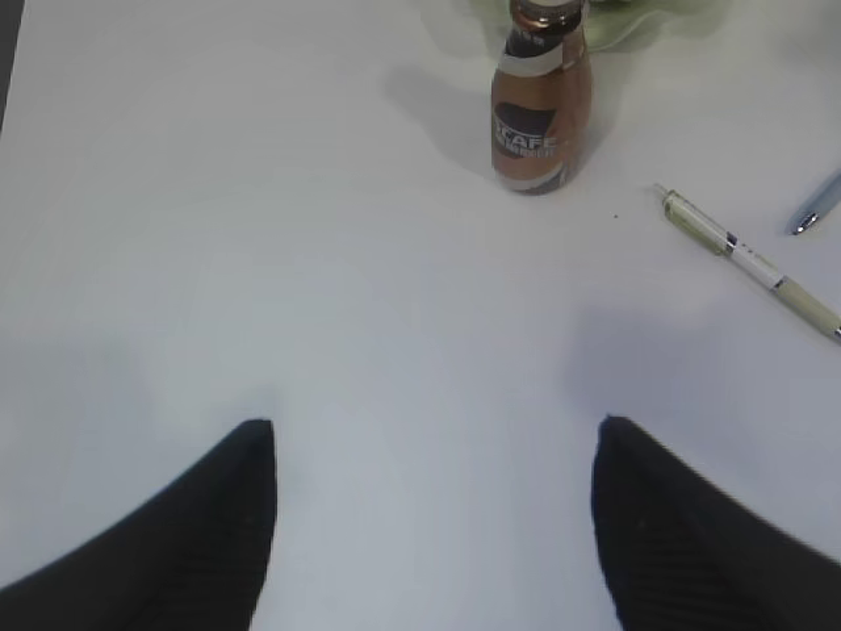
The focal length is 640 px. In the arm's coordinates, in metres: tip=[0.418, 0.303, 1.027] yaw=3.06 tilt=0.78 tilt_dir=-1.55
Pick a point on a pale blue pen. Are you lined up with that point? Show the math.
Pale blue pen: at (812, 216)
Spot straight below the gripper: (468, 537)
Offset right in the image: about 0.211 m
Offset up in the image: about 0.185 m
Image right, in the arm's axes = (cos(yaw), sin(yaw)) = (cos(3.06), sin(3.06)) = (-0.997, 0.082)
Image up, in the arm's axes = (-sin(yaw), cos(yaw)) = (-0.082, -0.997)
Move = offset right * image right + offset up * image up = 0.211 * (-0.997, 0.082) + 0.185 * (-0.082, -0.997) = (-0.226, -0.167) m
Goal = tip + move = (0.418, 0.303) + (-0.226, -0.167) = (0.192, 0.136) m
Distance to move = sqrt((-0.226)^2 + (-0.167)^2) = 0.281 m
Lined up (within 0.02 m)? 0.281 >= 0.02, so no
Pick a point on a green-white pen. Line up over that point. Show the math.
Green-white pen: at (681, 210)
Spot straight below the gripper: (468, 537)
Offset right in the image: about 0.136 m
Offset up in the image: about 0.193 m
Image right, in the arm's axes = (cos(yaw), sin(yaw)) = (cos(3.06), sin(3.06)) = (-0.997, 0.082)
Image up, in the arm's axes = (-sin(yaw), cos(yaw)) = (-0.082, -0.997)
Move = offset right * image right + offset up * image up = 0.136 * (-0.997, 0.082) + 0.193 * (-0.082, -0.997) = (-0.151, -0.181) m
Goal = tip + move = (0.418, 0.303) + (-0.151, -0.181) = (0.267, 0.122) m
Distance to move = sqrt((-0.151)^2 + (-0.181)^2) = 0.236 m
Lined up already (within 0.02 m)? 0.236 >= 0.02, so no
